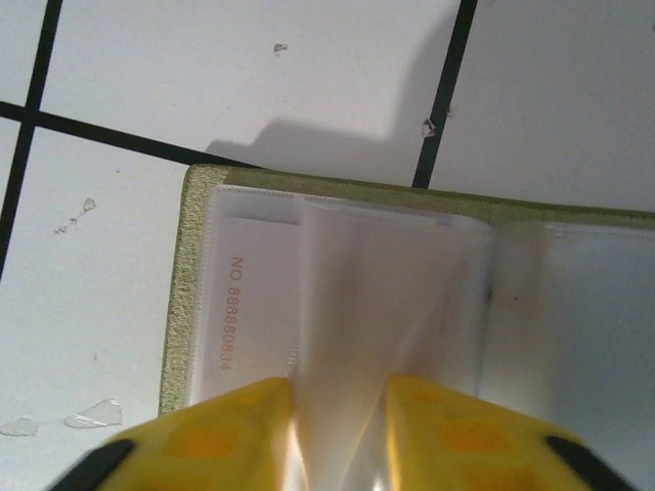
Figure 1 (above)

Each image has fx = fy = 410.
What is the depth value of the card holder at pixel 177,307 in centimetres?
I'd say 10.2 cm.
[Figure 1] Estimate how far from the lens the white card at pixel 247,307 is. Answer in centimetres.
10.1 cm from the camera.
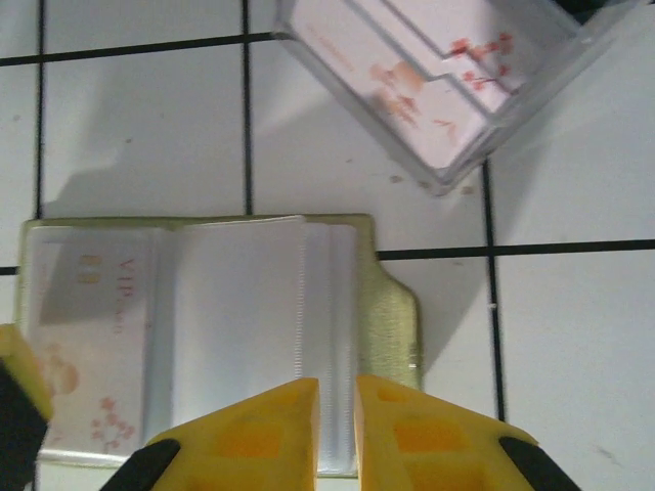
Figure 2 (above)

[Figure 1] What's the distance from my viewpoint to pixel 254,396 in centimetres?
Close to 8.0 cm.
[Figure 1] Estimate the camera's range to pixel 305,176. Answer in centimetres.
9.9 cm, roughly.
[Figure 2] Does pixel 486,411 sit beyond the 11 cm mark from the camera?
Yes
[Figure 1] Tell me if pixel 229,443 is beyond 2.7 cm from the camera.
Yes
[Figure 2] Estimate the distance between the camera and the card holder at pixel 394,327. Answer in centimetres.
Approximately 16.3 cm.
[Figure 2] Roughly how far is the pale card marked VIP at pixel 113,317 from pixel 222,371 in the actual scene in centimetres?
Estimated: 5.5 cm.
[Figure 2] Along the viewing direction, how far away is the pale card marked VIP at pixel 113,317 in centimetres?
I'd estimate 17.6 cm.
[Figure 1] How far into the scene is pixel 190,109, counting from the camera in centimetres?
I'd estimate 10.0 cm.
